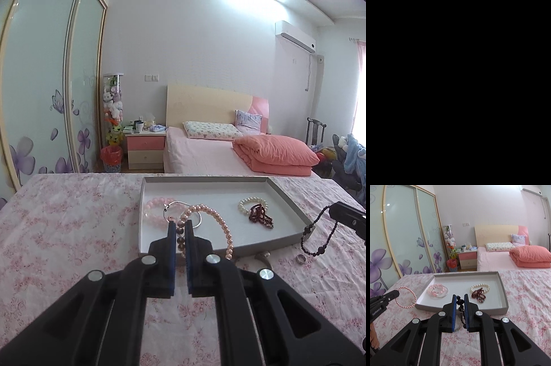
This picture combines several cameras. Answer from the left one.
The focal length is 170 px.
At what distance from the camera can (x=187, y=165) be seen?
1264mm

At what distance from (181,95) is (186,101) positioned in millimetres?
108

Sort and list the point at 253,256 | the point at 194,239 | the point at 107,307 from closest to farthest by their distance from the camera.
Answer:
the point at 107,307
the point at 194,239
the point at 253,256

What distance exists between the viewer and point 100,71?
65.44 inches

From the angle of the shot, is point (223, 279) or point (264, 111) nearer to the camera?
point (223, 279)

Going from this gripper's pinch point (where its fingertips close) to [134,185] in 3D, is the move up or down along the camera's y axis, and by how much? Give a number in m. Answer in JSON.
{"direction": "up", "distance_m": 0.030}

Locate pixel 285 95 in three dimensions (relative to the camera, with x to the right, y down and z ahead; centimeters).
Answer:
(164.8, -141.0, 216.9)

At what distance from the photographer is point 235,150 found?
1.620m

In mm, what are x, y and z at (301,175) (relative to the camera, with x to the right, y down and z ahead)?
(1046, -69, 1265)

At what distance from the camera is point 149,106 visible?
80.45 inches

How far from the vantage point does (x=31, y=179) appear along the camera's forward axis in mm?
387

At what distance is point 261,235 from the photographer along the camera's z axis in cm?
29.1

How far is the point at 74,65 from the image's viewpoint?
104.8 cm

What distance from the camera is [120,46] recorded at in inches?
61.65

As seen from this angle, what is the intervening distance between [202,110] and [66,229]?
2151 millimetres

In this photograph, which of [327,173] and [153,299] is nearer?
[153,299]

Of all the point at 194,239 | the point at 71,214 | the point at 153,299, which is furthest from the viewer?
the point at 71,214

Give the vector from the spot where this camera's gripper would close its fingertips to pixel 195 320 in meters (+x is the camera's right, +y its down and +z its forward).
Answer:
(0.019, 0.129, 0.029)

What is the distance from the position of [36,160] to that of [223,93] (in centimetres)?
218.0

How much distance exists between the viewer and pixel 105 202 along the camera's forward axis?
0.343 meters

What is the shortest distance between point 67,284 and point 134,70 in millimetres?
2272

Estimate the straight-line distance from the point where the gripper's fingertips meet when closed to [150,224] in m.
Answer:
0.180

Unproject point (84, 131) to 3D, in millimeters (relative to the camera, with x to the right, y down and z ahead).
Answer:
(-1035, -549, 1562)

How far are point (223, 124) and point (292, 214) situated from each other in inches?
78.82

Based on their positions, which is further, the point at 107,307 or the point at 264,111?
the point at 264,111

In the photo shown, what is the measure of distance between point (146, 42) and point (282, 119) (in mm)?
2330

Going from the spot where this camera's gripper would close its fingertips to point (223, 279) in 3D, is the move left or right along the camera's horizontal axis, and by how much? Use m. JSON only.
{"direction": "right", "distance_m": 0.019}
